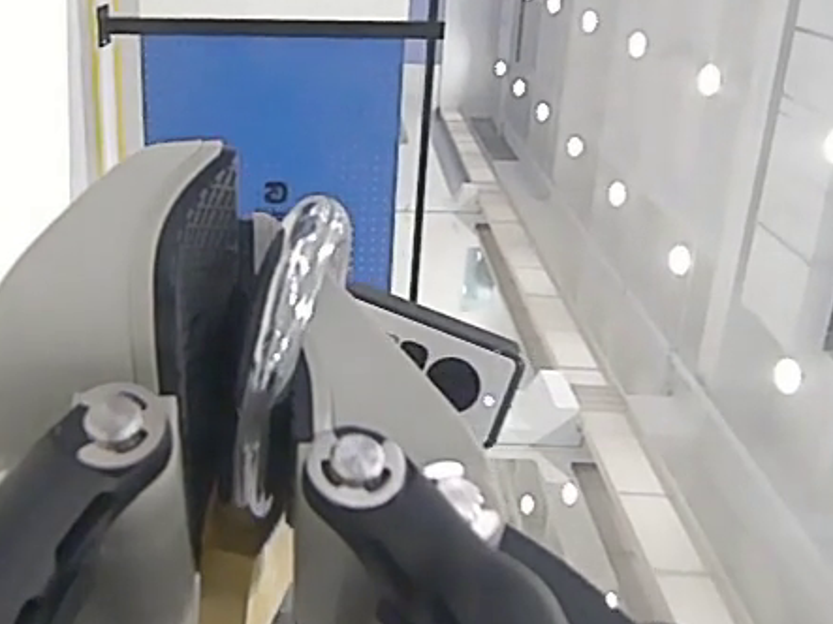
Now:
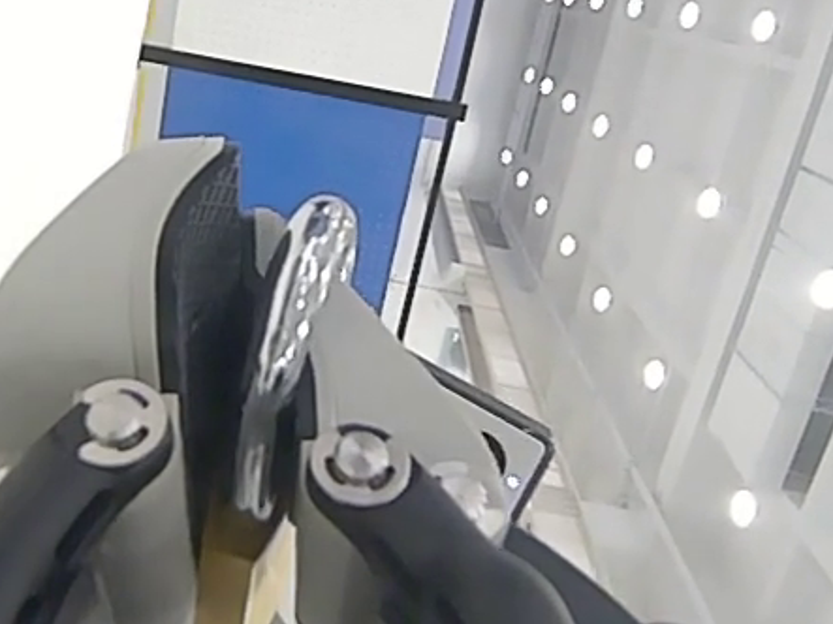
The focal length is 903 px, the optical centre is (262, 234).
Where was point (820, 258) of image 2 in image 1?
[829, 116]
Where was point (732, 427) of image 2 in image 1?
[765, 298]
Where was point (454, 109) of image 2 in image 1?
[432, 28]
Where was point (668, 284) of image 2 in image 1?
[680, 168]
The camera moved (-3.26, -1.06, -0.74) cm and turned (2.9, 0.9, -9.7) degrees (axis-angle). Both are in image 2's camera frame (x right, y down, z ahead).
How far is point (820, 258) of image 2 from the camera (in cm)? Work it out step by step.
Same point in image 1: (829, 116)
Lens distortion: too large to triangulate
Depth ≈ 855.4 cm
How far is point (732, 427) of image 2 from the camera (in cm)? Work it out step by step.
Same point in image 1: (765, 298)
Lens distortion: small
Without the rotation = (765, 298) rotated by (-2.9, -0.9, 9.7) degrees = (728, 426)
Parallax in x = 728 - 732 = -4 px, too small to triangulate
Depth ≈ 910.4 cm
